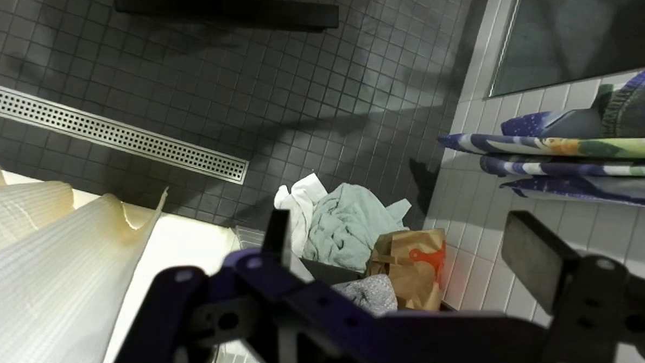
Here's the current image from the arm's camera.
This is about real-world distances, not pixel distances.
distance from the spot at pixel x=411, y=263 to the spot at pixel x=422, y=79 is roughly sixty-two centimetres
Along the camera's viewing axis, the spot at pixel x=309, y=168 is one hundred twenty-three centimetres out.
The z-distance from the camera to the spot at pixel x=193, y=22 is one hundred twelve centimetres.
The depth of the spot at pixel x=422, y=79 is one hundred thirty-one centimetres.
From where the picture was taken, the spot at pixel x=378, y=136 is about one hundred twenty-eight centimetres away.
Looking through the camera, the spot at pixel x=25, y=98 is about one hundred three centimetres away.
Depth-wise, of the spot at pixel x=447, y=212 and the spot at pixel x=411, y=263, the nearer is the spot at pixel x=411, y=263.
